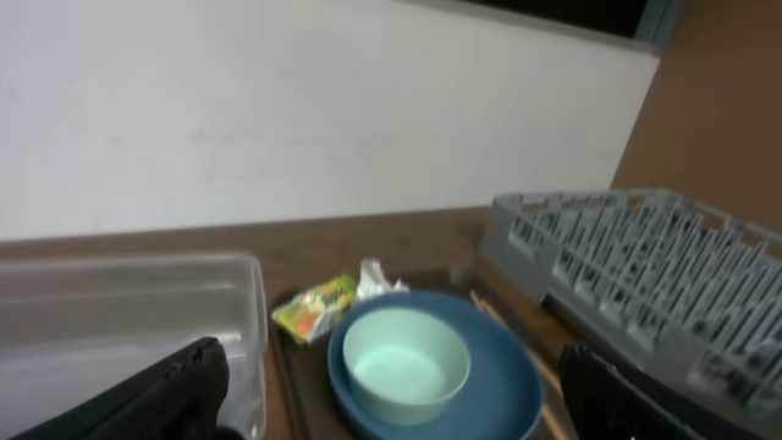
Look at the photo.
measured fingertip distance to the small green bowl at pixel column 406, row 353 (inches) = 13
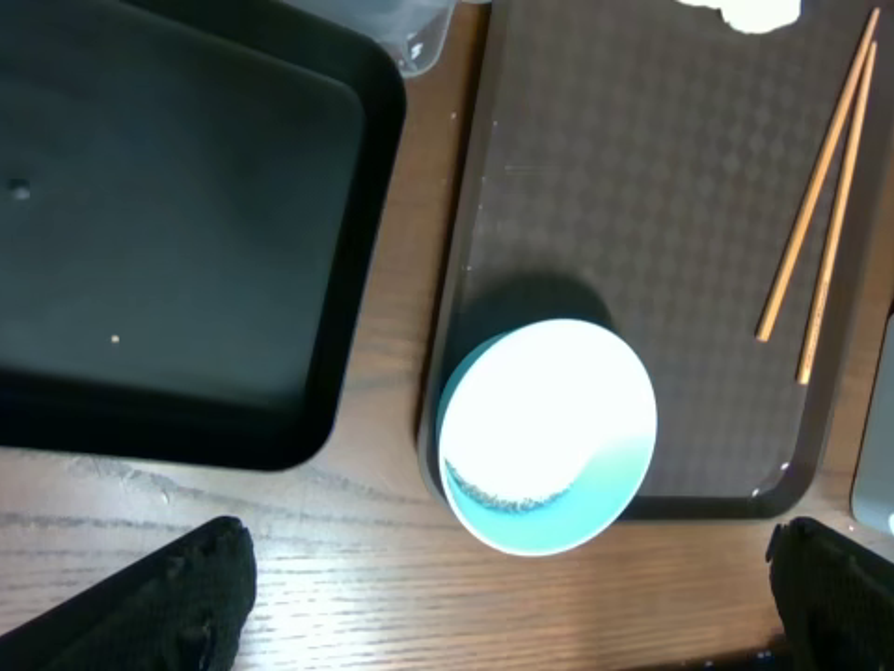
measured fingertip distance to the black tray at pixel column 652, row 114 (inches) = 12
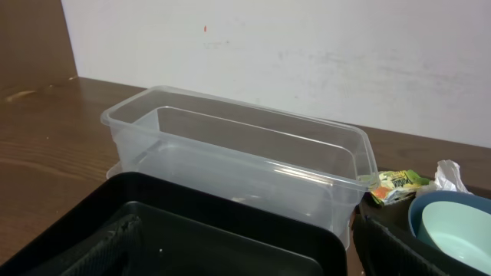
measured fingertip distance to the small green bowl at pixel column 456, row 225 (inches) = 13
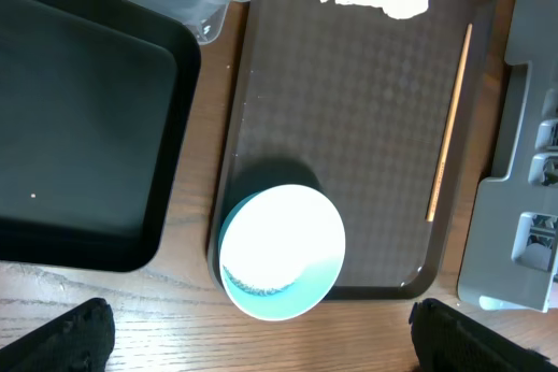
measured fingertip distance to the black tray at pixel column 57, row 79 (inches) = 10
